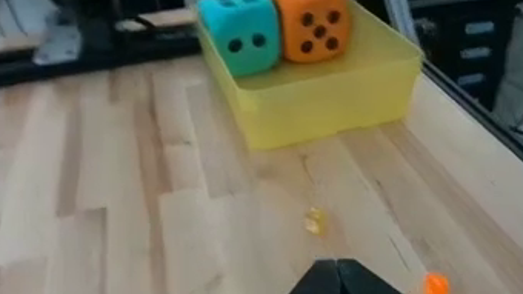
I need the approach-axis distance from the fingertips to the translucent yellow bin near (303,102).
approx. 358 millimeters
